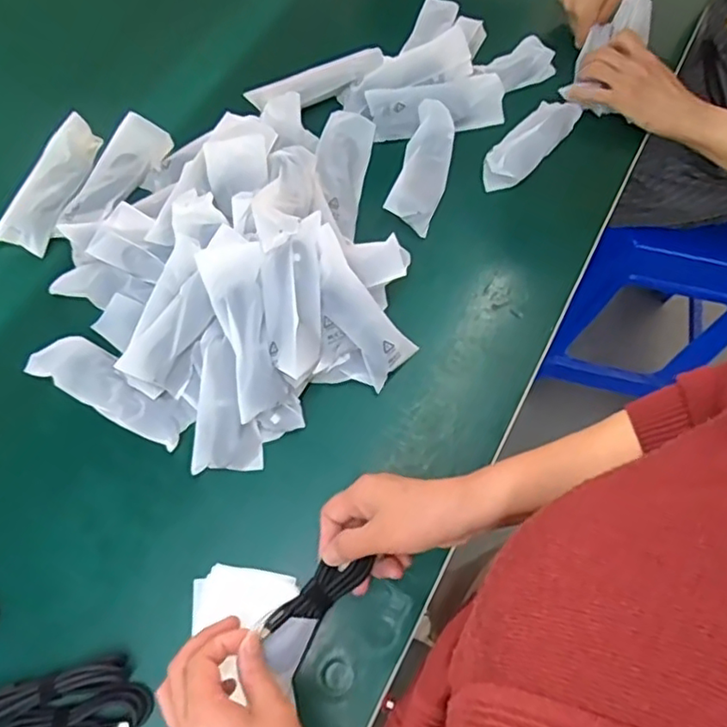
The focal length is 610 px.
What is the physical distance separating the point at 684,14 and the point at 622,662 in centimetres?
132.7

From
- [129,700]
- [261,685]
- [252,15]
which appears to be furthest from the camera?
[252,15]

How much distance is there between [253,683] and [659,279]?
33.70 inches

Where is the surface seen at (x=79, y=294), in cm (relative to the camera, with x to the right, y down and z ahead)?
(-27.3, -6.6, 58.2)

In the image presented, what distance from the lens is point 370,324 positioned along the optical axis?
0.553 metres

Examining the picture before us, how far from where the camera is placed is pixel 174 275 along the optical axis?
1.792 feet

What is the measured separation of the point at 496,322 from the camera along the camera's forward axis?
0.617m

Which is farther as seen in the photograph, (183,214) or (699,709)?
(183,214)

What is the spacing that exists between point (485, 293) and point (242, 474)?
0.302 meters

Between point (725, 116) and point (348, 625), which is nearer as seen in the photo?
point (348, 625)

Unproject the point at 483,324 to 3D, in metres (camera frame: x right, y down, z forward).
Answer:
(0.121, -0.039, 0.615)

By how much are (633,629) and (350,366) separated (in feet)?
1.295

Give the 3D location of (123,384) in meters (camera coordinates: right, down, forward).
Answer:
(-0.216, 0.018, 0.547)

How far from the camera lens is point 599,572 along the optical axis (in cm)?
21.1

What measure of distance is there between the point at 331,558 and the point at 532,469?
0.531 feet

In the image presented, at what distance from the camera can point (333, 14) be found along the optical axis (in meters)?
0.814

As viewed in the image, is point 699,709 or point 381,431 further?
point 381,431

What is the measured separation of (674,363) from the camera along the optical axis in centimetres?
114.2

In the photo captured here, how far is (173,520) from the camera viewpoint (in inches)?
20.87

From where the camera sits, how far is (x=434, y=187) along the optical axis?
642mm

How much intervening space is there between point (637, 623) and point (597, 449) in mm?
226

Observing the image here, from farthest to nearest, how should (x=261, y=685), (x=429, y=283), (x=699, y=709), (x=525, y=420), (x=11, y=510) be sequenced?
(x=525, y=420), (x=429, y=283), (x=11, y=510), (x=261, y=685), (x=699, y=709)

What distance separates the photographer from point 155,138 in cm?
65.3
